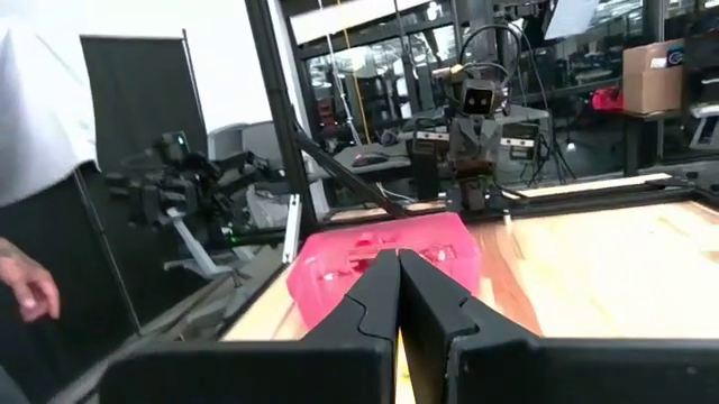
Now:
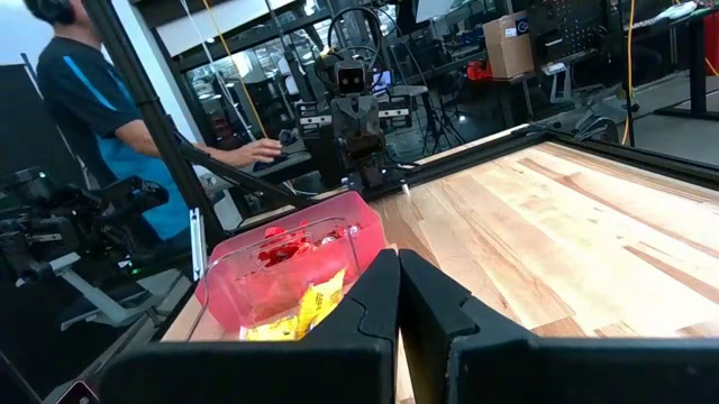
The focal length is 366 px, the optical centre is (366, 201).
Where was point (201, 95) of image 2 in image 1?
[314, 82]
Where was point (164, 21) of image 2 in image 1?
[298, 12]
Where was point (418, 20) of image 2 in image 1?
[547, 37]
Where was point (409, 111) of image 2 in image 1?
[533, 143]
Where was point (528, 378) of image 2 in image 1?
on the gripper
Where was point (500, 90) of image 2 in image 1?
[628, 124]
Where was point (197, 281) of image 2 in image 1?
[285, 264]
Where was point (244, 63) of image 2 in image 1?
[359, 57]
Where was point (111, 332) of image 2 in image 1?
[200, 281]
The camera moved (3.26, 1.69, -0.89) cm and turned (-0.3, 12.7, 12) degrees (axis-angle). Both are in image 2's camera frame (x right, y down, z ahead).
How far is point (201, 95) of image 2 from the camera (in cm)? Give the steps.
In image 1: (314, 82)
Lens distortion: small
Without the rotation = (314, 82) rotated by (0.3, -12.7, -12) degrees = (201, 95)
Disparity in x = 201 - 201 = 0 px, too small to triangulate
Depth by eye ≈ 352.1 cm
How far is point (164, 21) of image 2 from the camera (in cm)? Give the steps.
In image 1: (298, 12)
Lens distortion: small
Without the rotation = (298, 12) rotated by (0.3, -12.7, -12) degrees = (166, 23)
Disparity in x = 166 - 164 = 2 px, too small to triangulate
Depth by eye ≈ 335.9 cm
